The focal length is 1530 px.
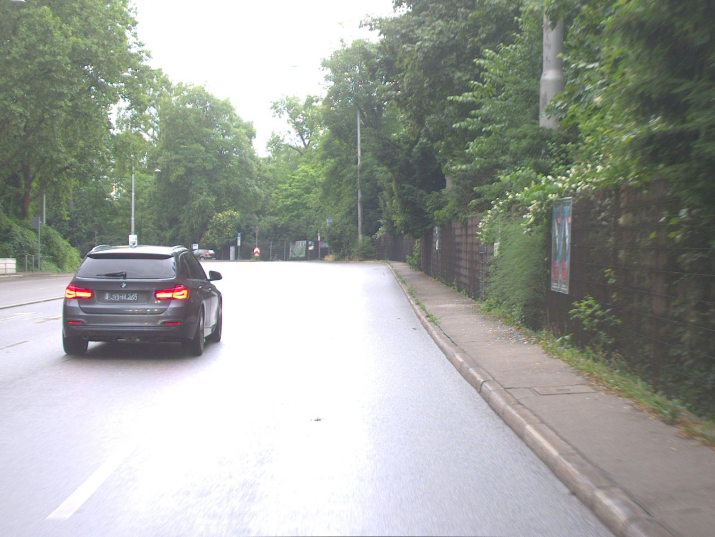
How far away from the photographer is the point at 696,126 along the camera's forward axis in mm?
11157

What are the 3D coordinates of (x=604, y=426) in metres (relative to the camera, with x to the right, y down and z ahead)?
(1.85, 1.17, 11.45)

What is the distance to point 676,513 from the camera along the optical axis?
26.0ft

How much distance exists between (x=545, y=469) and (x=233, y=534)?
300cm

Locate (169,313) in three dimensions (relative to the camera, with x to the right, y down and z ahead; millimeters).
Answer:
(-2300, 549, 18725)

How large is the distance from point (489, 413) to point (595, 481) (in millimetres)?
4501

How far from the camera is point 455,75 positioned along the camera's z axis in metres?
38.8

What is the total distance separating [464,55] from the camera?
38712 millimetres

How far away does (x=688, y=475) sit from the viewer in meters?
9.14

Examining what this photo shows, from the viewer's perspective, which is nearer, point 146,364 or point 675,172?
point 675,172

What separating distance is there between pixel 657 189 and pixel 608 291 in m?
2.99

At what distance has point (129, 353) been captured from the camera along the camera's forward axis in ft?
65.7

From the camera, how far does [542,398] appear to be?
44.5 feet

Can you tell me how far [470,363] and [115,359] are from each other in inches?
170

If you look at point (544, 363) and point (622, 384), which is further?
point (544, 363)

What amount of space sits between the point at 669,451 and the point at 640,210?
537cm

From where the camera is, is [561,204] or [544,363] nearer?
[544,363]

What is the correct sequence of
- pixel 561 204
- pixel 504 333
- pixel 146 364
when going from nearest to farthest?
1. pixel 146 364
2. pixel 561 204
3. pixel 504 333

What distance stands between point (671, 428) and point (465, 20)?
1159 inches

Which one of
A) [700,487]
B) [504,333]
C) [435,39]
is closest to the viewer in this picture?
[700,487]

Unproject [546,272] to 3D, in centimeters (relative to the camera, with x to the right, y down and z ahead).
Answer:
(263, 6, 2126)

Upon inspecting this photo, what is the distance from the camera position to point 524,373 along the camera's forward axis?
1603 centimetres

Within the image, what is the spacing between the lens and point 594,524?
851 cm
